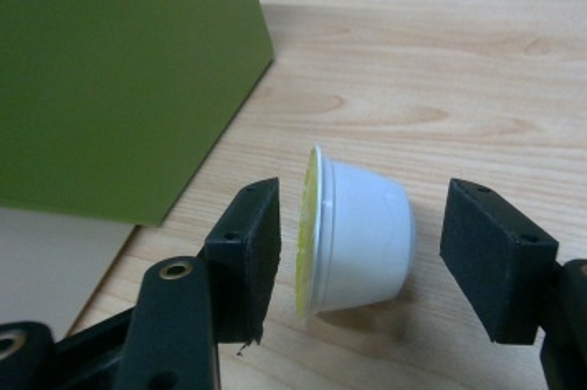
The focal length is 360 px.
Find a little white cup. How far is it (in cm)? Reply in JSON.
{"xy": [357, 242], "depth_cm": 9.2}
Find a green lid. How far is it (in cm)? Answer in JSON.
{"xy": [108, 93], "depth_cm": 11.7}
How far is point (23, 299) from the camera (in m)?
0.111
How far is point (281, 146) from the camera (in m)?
0.170
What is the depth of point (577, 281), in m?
0.062
